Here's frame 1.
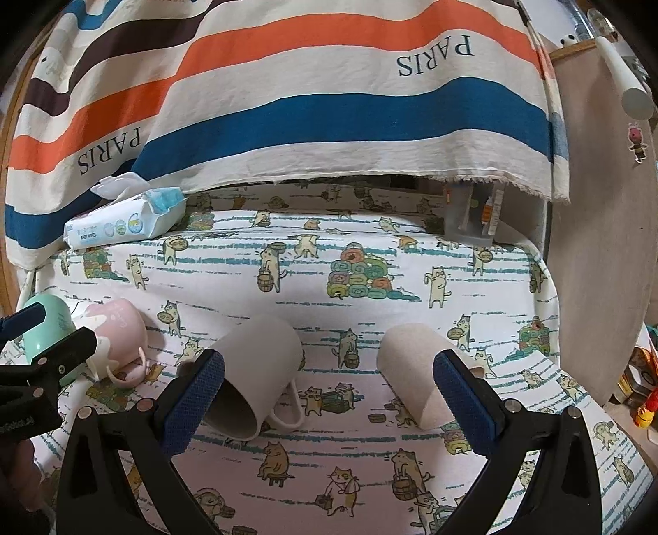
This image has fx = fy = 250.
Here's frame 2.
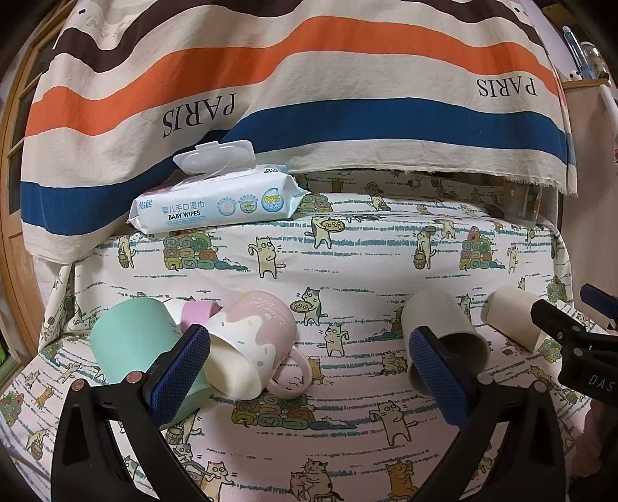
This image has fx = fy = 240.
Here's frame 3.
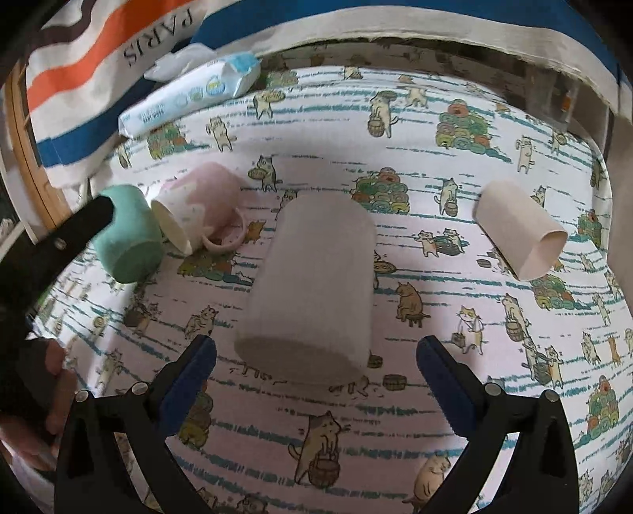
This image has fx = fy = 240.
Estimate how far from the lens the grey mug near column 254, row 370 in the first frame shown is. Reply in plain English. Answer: The distance between the camera and the grey mug near column 254, row 370 in the first frame shown comes out to 186 mm.
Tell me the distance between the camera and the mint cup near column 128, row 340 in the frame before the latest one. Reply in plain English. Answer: The mint cup near column 128, row 340 in the frame before the latest one appears at a camera distance of 130 mm.
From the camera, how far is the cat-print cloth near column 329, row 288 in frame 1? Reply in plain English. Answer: The camera sees the cat-print cloth near column 329, row 288 in frame 1 at a depth of 282 mm.
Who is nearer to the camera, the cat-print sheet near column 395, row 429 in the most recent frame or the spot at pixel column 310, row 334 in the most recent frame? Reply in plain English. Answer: Comparing how far the cat-print sheet near column 395, row 429 in the most recent frame and the spot at pixel column 310, row 334 in the most recent frame are from the camera, the nearer is the spot at pixel column 310, row 334 in the most recent frame.
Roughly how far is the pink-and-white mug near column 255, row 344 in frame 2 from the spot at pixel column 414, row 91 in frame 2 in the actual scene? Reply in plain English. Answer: Measured in 3D, the distance from the pink-and-white mug near column 255, row 344 in frame 2 to the spot at pixel column 414, row 91 in frame 2 is 370 mm.
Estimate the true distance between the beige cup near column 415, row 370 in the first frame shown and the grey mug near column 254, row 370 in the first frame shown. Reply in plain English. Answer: The segment joining the beige cup near column 415, row 370 in the first frame shown and the grey mug near column 254, row 370 in the first frame shown has a length of 139 mm.
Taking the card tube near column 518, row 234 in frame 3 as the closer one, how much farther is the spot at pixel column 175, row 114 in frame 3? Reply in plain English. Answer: With the card tube near column 518, row 234 in frame 3 set to zero depth, the spot at pixel column 175, row 114 in frame 3 sits at 54 mm.
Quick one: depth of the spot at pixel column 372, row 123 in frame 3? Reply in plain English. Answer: The scene depth at the spot at pixel column 372, row 123 in frame 3 is 228 mm.
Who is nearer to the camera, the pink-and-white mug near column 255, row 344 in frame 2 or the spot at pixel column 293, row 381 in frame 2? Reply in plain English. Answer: Depth-wise, of the pink-and-white mug near column 255, row 344 in frame 2 and the spot at pixel column 293, row 381 in frame 2, the nearer is the pink-and-white mug near column 255, row 344 in frame 2.
